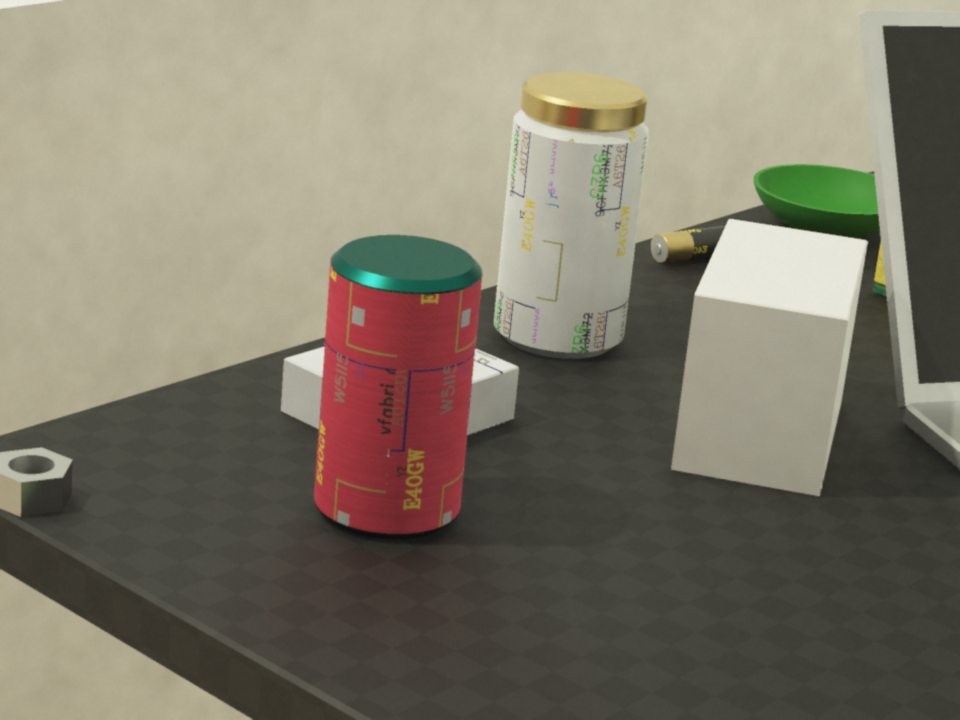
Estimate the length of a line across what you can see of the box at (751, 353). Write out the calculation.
True size ≈ 7.5 cm
Edges: (688, 343), (846, 369)
Size in the image = √((846 − 688)² + (369 − 343)²) = 160 px
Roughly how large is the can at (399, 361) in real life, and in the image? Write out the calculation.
True size ≈ 13.3 cm
Edges: (387, 538), (408, 235)
Size in the image = √((408 − 387)² + (538 − 235)²) = 304 px
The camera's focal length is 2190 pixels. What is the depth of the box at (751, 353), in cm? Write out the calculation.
Depth = focal length × true size / size in the image = 2190 × 7.5 / 160 = 102.7 cm
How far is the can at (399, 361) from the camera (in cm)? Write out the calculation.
Depth = focal length × true size / size in the image = 2190 × 13.3 / 304 = 95.8 cm
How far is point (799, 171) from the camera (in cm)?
147.6
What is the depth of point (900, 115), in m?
1.157
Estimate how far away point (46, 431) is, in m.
1.037
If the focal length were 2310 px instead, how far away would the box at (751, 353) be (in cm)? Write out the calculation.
Depth = focal length × true size / size in the image = 2310 × 7.5 / 160 = 108.3 cm
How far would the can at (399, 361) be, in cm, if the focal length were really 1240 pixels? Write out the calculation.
Depth = focal length × true size / size in the image = 1240 × 13.3 / 304 = 54.2 cm
